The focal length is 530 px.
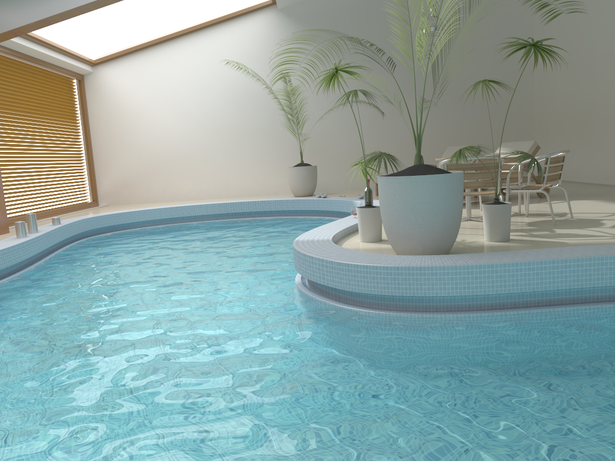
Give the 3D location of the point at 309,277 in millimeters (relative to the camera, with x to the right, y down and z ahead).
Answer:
(12, 366, 4187)

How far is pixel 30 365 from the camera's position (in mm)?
3061

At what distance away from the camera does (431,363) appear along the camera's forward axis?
2726mm

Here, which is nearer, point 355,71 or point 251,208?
point 251,208

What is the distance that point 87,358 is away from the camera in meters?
3.13

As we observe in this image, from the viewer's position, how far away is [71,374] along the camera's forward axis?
2885 millimetres

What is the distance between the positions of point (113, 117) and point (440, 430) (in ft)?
38.9

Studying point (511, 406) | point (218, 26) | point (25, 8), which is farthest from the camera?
point (218, 26)

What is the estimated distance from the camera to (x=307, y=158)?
12.4 meters

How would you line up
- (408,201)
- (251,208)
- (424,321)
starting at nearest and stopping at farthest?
(424,321) < (408,201) < (251,208)

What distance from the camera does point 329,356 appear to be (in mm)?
2905

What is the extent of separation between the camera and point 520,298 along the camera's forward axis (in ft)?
11.7

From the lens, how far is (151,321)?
12.4ft

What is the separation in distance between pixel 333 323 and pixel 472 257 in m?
1.06

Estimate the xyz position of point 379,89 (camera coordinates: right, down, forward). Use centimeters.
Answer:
(165, -321, 1214)

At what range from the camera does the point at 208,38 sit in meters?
12.0

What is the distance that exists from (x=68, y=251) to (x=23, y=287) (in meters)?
2.26

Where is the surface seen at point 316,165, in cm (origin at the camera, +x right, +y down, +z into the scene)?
(20, -141, 1149)

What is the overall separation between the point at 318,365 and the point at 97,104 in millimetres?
11211

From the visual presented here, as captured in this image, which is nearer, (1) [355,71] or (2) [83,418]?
(2) [83,418]

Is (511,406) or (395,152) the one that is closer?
(511,406)

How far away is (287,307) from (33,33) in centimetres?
820

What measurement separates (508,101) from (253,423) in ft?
38.3
